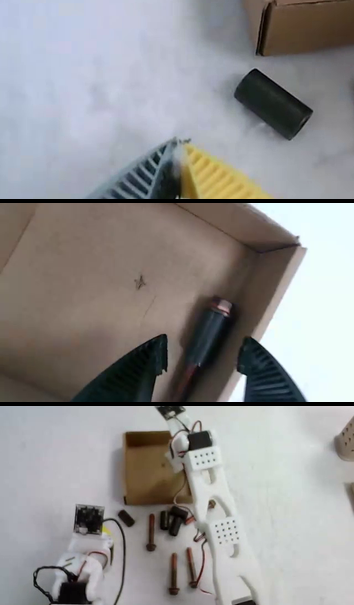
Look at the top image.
### How long does the sleeve located at [272, 104] measure from end to end, in cm? Answer in a sentence.
I make the sleeve located at [272, 104] about 3.7 centimetres.

### Tell me the width of the sleeve located at [272, 104] in the real world. (in cm) Tell me briefly.
About 1.8 centimetres.

